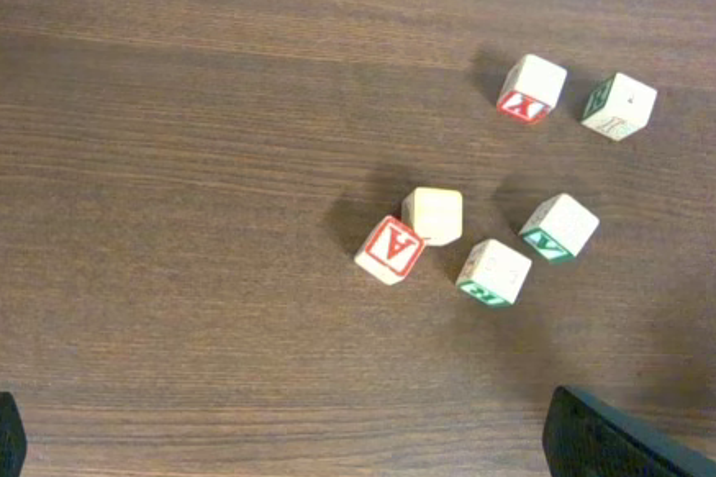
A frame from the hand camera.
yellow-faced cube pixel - x=433, y=215
